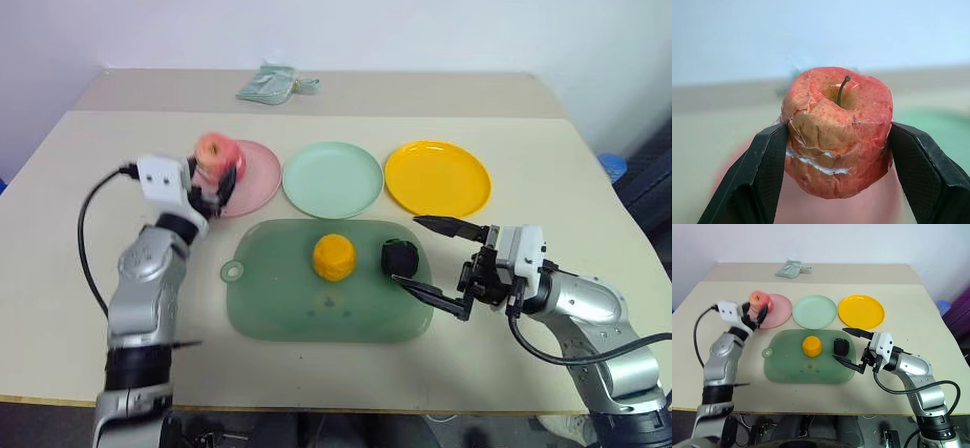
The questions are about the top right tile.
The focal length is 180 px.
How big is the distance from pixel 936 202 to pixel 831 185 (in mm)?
43

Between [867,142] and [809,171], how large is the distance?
0.103ft

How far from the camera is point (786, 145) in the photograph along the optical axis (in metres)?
0.095

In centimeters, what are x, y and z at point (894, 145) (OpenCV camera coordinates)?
(3.6, 1.6, 9.0)

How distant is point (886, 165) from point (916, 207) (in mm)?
27

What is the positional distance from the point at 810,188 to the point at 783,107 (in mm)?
45

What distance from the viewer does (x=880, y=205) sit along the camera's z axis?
6.98 inches

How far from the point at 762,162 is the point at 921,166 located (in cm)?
5.8

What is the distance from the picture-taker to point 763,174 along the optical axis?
6.5 cm

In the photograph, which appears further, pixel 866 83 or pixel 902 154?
pixel 866 83

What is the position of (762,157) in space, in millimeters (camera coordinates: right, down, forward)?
(-21, 16, 66)

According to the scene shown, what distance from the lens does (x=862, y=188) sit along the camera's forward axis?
0.090 m

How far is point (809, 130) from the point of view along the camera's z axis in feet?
0.277

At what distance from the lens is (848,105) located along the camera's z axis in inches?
4.03

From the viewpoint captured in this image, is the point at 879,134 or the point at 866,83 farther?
the point at 866,83

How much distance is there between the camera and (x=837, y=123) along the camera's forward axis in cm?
8.0

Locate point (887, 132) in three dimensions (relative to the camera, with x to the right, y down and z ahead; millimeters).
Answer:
(33, 10, 91)

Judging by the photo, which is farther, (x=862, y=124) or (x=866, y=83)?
(x=866, y=83)

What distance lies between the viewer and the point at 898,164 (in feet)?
0.284

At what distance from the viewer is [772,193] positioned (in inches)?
2.88

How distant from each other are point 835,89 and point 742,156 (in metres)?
0.064
